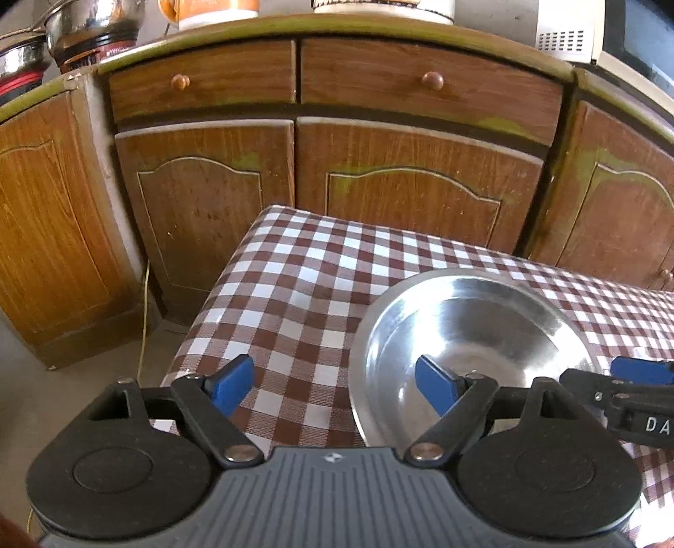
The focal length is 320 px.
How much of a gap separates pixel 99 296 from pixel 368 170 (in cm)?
66.6

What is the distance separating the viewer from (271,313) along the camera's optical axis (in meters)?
0.229

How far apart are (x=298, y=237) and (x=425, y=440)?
0.261m

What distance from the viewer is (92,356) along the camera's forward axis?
26.16 inches

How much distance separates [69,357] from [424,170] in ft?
3.146

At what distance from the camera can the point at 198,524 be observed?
0.038 meters

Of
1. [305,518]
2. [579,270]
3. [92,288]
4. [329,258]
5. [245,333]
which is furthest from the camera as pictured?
[92,288]

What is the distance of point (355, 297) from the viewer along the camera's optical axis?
0.254 meters

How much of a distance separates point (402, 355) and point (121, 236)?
66.9 centimetres

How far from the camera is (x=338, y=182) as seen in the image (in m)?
0.449

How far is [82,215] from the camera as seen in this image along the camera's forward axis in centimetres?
47.8

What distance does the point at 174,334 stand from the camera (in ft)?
2.466

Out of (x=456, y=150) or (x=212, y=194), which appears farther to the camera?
(x=212, y=194)

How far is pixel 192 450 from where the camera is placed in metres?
0.057

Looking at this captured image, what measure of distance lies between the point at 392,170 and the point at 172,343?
2.208 ft

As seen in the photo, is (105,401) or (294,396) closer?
(105,401)

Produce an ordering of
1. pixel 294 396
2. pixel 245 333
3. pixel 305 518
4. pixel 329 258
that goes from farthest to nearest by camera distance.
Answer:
pixel 329 258 → pixel 245 333 → pixel 294 396 → pixel 305 518

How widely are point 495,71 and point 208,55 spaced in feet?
1.306

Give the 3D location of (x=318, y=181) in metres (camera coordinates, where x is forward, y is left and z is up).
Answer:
(0.453, 0.025, 0.158)

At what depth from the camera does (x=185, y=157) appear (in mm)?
454

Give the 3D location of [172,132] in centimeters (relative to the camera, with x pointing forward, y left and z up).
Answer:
(42.5, 27.2, 25.6)

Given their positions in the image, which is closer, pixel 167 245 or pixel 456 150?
pixel 456 150

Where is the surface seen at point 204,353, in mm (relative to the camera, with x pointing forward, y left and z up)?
(198, 89, -45)
